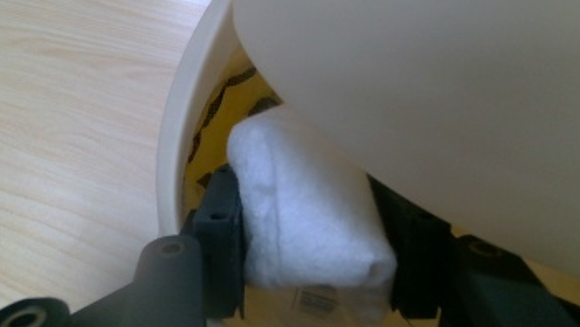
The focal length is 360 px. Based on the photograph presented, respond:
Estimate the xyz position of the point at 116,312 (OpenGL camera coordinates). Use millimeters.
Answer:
(-30, -25, -59)

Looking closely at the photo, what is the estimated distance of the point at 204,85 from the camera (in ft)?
0.326

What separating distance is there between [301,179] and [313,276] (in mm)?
22

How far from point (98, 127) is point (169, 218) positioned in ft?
0.736

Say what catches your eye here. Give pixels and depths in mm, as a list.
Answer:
- cream-coloured tub (180,132): 95 mm
- white foam-like wad (309,208): 81 mm

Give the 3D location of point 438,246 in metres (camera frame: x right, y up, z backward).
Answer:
(0.031, -0.018, -0.077)

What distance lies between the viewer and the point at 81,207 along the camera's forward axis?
0.231 metres

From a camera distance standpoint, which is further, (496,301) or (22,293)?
(22,293)

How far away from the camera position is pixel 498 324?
0.181ft

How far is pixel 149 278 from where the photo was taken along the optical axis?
60mm

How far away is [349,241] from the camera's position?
0.078 m

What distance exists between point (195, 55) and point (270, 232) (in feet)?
0.168

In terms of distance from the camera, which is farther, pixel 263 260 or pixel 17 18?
pixel 17 18

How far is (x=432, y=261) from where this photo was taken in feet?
0.256

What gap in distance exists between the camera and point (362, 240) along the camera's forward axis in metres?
0.078

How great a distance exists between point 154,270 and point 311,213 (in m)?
0.035

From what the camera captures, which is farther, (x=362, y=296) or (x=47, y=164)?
(x=47, y=164)

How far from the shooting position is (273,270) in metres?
0.079
